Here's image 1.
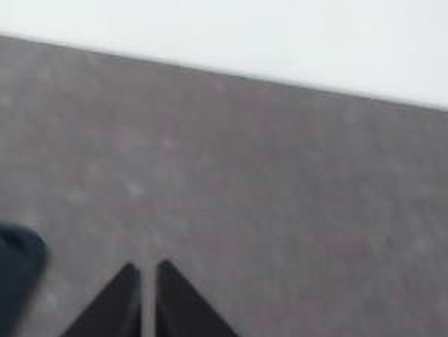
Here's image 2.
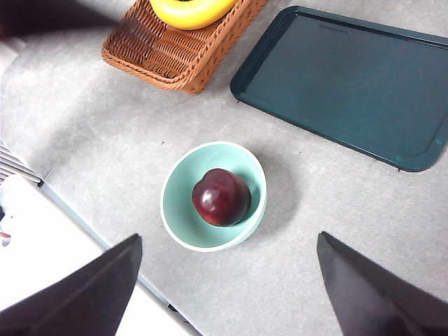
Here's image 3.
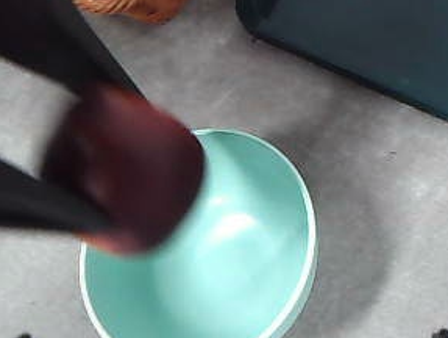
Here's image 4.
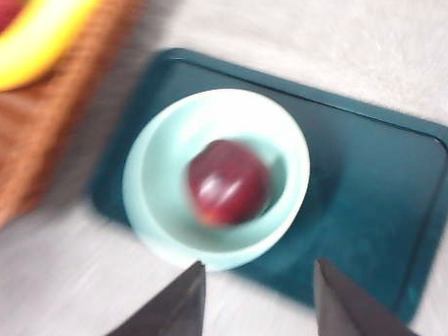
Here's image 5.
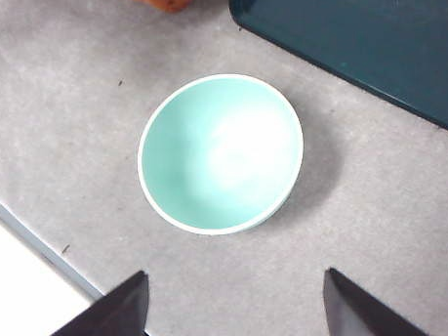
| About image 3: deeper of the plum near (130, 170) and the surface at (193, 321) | the surface at (193, 321) |
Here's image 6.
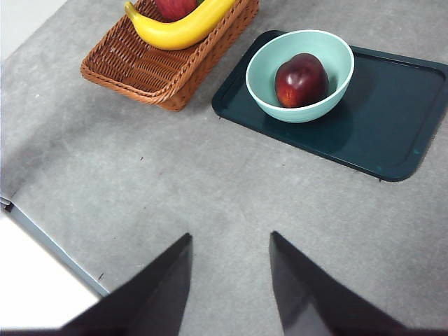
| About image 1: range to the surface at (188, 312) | 10 cm |
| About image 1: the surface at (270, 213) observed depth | 50 cm |
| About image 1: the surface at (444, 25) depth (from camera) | 70 cm |
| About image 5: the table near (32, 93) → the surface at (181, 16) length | 17 cm |
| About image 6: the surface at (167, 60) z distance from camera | 52 cm |
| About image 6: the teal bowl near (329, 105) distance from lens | 34 cm |
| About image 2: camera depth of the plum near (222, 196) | 32 cm |
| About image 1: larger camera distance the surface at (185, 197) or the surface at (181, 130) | the surface at (181, 130) |
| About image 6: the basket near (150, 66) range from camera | 52 cm |
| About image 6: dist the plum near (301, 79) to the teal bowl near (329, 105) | 4 cm |
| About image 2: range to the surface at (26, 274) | 45 cm |
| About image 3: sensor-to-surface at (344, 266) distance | 36 cm |
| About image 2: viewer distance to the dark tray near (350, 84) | 38 cm |
